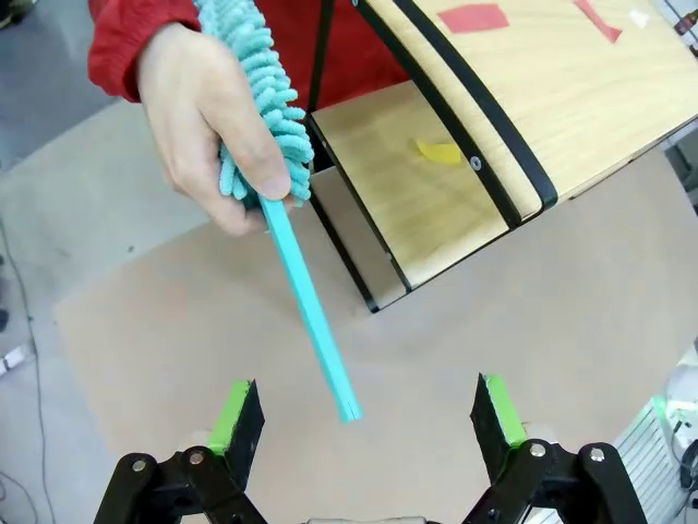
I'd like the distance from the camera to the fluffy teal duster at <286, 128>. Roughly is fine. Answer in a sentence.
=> From the viewpoint of this photo, the fluffy teal duster at <286, 128> is 20 centimetres away.
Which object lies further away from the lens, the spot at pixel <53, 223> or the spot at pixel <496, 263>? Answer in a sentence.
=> When the spot at pixel <53, 223> and the spot at pixel <496, 263> are compared by camera distance, the farther is the spot at pixel <53, 223>.
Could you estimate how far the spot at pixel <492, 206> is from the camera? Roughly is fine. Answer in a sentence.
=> The estimated depth of the spot at pixel <492, 206> from the camera is 39 centimetres.
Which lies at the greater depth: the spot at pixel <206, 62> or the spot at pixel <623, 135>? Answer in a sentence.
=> Depth comparison of the spot at pixel <206, 62> and the spot at pixel <623, 135>: the farther is the spot at pixel <623, 135>.
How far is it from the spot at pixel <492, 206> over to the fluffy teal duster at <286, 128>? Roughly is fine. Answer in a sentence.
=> The direct distance between the spot at pixel <492, 206> and the fluffy teal duster at <286, 128> works out to 26 centimetres.
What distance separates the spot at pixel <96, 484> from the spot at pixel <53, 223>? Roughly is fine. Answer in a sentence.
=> A string stretched from the spot at pixel <96, 484> to the spot at pixel <53, 223> would measure 106 centimetres.
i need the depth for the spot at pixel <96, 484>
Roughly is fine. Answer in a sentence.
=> Seen from the camera, the spot at pixel <96, 484> lies at a depth of 109 centimetres.
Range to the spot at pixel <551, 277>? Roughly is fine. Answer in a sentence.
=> The camera sees the spot at pixel <551, 277> at a depth of 56 centimetres.
